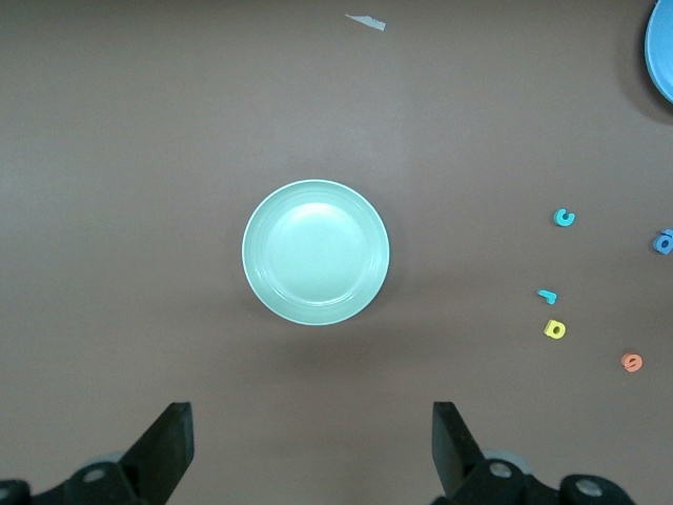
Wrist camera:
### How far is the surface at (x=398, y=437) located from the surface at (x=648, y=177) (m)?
0.514 m

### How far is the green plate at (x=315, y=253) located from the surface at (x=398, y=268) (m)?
0.118 m

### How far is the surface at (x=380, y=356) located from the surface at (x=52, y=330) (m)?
0.479 m

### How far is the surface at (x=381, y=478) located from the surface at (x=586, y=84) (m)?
0.634 m

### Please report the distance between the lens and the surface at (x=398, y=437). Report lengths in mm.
That's 607 mm.

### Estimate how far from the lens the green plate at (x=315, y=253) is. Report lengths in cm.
I'd say 56.6 cm.

